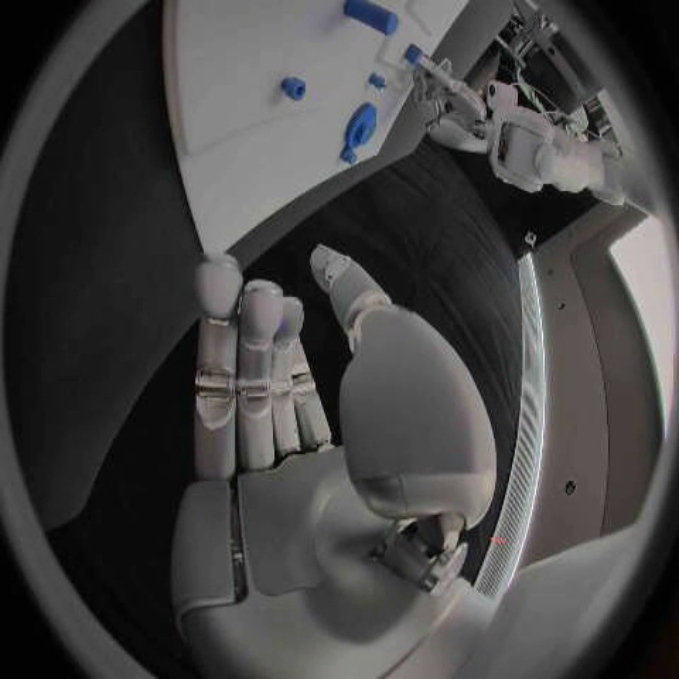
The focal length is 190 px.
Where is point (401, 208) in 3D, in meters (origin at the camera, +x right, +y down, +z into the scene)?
(0.424, -0.663, 1.070)

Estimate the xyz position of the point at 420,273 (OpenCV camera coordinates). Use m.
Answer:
(0.486, -0.291, 0.988)

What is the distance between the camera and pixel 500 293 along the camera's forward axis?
1.418 m

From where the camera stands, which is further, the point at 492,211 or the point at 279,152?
the point at 492,211

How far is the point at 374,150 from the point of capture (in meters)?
0.316

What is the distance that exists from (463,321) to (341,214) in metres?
0.911

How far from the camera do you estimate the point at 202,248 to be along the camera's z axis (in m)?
0.160

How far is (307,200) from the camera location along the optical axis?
0.281 m

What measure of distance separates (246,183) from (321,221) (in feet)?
2.467

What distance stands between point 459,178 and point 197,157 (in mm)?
2764

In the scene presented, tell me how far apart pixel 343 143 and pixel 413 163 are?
1.675 meters

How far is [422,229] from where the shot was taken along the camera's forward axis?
1099mm

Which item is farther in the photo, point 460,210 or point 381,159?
point 460,210

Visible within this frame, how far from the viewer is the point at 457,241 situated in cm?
127.3

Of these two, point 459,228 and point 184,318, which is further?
point 459,228

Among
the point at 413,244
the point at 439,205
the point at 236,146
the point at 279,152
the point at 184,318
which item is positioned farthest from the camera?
the point at 439,205

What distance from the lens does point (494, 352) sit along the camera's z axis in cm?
115.7

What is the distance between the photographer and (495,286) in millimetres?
1408

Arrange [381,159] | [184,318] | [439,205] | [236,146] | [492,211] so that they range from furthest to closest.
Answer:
[492,211], [439,205], [381,159], [184,318], [236,146]

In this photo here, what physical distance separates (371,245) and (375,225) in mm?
128

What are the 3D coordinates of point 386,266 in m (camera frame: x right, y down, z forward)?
(0.259, -0.284, 0.899)

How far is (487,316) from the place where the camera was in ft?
3.976

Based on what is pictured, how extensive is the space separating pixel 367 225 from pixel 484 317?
42.12 inches
